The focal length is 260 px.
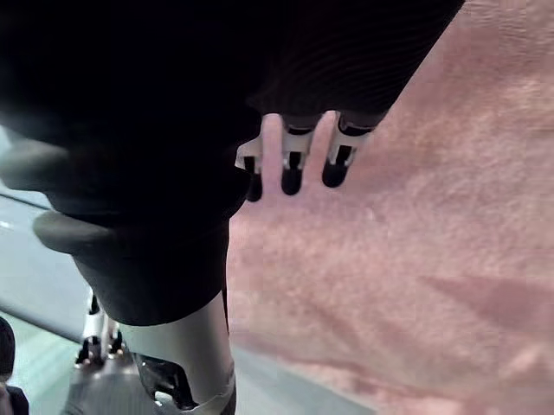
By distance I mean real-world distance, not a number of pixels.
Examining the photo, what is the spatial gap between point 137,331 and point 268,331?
0.236 metres

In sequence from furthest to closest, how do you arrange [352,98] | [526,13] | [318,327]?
[318,327]
[526,13]
[352,98]

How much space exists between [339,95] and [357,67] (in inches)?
0.43

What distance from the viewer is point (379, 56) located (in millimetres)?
61

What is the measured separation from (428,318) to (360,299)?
2.31 inches

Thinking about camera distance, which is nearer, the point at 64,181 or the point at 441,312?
the point at 64,181

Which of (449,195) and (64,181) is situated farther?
(449,195)

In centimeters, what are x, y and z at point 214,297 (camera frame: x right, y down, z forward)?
(-1.8, 2.6, 8.4)

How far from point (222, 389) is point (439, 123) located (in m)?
0.222

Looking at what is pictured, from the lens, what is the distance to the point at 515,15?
17.8 centimetres

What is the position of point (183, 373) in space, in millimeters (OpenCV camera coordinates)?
(-28, 51, 85)

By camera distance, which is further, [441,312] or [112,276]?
[441,312]

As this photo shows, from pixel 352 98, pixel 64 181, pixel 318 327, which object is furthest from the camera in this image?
pixel 318 327

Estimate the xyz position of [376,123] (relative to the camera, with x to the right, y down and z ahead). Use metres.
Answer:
(0.041, -0.037, 0.103)

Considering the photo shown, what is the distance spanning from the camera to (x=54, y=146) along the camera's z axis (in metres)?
0.045

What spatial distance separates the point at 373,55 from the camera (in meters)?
0.060

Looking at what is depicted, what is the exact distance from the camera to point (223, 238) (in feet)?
0.253

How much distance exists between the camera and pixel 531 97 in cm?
17.9

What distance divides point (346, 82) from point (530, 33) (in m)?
0.217

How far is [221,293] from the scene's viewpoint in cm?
8.8

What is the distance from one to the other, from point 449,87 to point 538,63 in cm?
5.9

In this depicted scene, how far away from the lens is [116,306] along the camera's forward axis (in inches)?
2.83

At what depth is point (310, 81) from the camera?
0.066 meters
